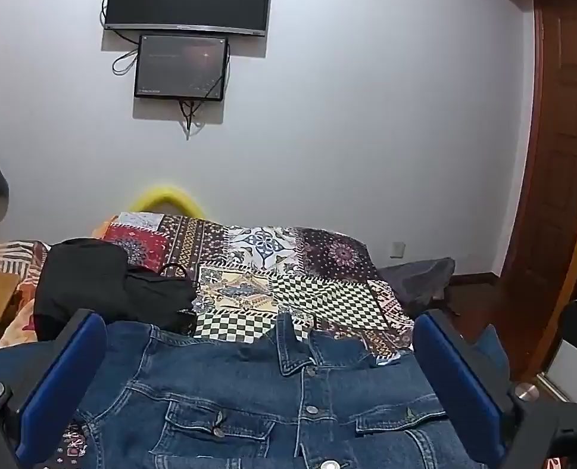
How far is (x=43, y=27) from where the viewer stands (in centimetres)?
119.5

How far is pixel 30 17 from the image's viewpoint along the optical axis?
115.7 cm

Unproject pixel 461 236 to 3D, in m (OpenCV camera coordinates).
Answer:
(1.072, 0.024, 2.084)

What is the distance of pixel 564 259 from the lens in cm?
162.5

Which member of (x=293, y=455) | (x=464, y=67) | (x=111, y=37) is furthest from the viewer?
(x=464, y=67)

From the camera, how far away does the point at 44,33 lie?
3.958ft

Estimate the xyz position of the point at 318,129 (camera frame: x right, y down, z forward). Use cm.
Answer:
(14.7, -49.1, 166.5)

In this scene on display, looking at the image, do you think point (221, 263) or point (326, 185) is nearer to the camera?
point (221, 263)

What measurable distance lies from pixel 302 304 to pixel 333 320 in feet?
0.24

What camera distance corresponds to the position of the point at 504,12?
1.66m

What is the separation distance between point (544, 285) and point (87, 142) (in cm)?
255.7

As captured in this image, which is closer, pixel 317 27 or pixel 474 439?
pixel 474 439

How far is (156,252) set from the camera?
2.662 feet

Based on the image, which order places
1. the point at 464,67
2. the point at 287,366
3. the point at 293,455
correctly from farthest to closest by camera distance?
the point at 464,67 > the point at 287,366 > the point at 293,455

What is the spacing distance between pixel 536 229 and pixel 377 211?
3.472ft

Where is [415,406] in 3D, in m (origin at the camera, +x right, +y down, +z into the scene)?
(0.157, 0.210, 0.393)

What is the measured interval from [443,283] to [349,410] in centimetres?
148.7

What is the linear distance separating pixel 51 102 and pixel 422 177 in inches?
75.07

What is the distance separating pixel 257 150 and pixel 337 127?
40.2cm

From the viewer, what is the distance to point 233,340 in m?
0.57

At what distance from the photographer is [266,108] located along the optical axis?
5.177 ft

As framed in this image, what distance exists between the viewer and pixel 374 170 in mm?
1800

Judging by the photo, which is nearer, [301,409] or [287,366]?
[301,409]
